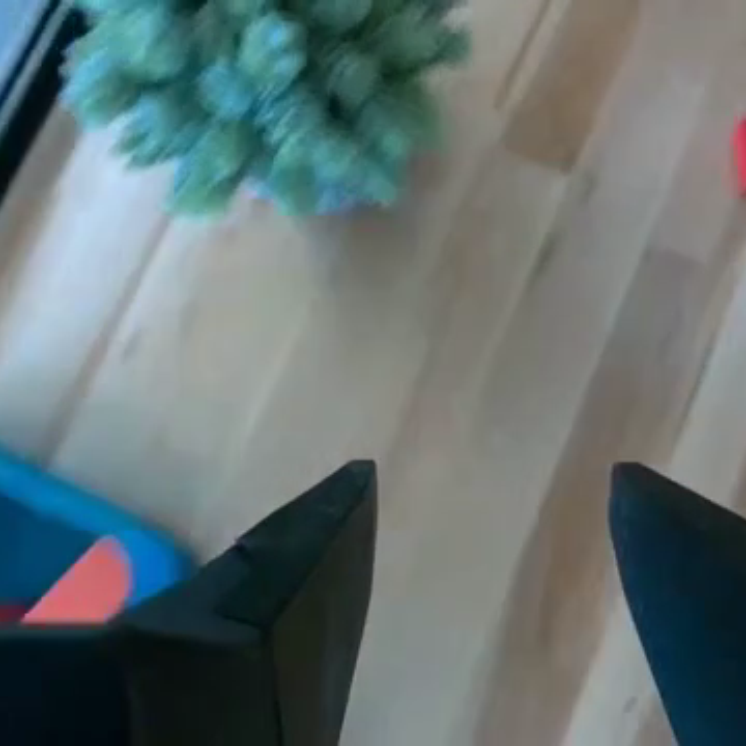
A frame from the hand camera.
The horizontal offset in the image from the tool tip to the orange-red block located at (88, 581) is 159 millimeters left.
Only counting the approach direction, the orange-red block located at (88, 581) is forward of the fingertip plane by 135 millimeters.
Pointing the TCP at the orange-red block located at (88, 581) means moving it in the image down.
